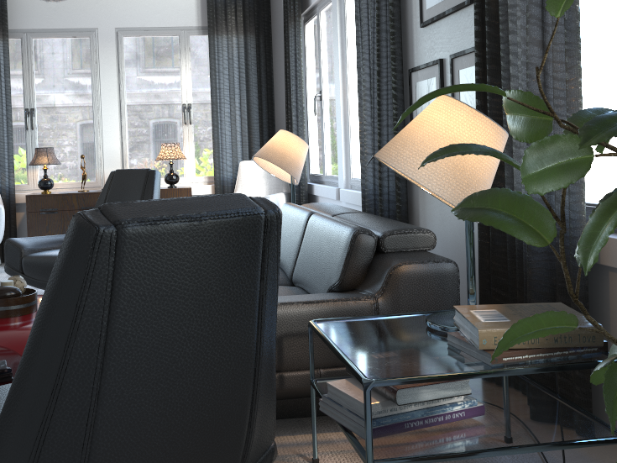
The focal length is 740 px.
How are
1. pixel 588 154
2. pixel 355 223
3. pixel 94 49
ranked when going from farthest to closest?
pixel 94 49, pixel 355 223, pixel 588 154

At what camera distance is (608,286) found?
229cm

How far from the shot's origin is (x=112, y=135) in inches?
263

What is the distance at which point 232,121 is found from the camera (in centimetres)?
675

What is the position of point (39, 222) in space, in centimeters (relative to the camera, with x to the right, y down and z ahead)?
(-227, -7, 617)

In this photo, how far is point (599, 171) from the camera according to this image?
2.38 m

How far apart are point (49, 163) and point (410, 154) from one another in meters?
4.95

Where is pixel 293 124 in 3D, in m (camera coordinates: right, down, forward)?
(-0.13, -0.91, 6.30)

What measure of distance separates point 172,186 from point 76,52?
5.05 feet

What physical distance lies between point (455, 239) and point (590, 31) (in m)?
1.25

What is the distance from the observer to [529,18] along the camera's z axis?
2313 mm

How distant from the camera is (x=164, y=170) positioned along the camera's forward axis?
269 inches

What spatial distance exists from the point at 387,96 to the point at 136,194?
5.51ft

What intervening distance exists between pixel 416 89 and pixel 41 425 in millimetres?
2878

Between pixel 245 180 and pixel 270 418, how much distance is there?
5.31 meters

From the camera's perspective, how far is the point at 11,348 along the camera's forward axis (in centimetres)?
256

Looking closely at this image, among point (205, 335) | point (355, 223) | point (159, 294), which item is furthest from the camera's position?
point (355, 223)

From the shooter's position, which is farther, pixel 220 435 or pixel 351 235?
pixel 351 235

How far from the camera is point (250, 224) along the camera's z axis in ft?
4.14

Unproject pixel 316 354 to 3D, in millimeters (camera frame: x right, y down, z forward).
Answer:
(23, 367, 2285)

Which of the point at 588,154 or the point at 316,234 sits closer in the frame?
the point at 588,154

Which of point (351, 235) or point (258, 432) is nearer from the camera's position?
point (258, 432)

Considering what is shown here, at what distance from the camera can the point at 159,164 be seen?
683cm
